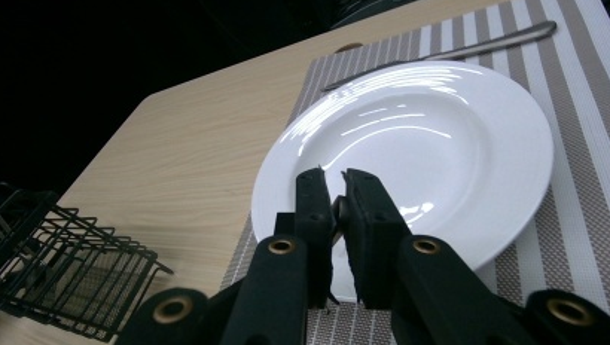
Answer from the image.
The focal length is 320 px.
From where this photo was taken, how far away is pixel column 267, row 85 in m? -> Pixel column 267, row 85 has a depth from the camera of 0.488 meters.
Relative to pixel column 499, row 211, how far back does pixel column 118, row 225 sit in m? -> Along the optical axis, pixel column 118, row 225 is offset behind pixel column 499, row 211 by 0.265 meters.
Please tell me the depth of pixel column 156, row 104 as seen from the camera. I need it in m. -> Pixel column 156, row 104 lies at roughly 0.695 meters from the camera.
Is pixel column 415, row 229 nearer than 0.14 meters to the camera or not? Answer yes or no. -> no
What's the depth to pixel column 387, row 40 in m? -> The camera is separated from pixel column 387, row 40 by 0.401 meters.
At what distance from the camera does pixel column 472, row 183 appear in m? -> In camera coordinates, pixel column 472, row 183 has a depth of 0.209 meters.
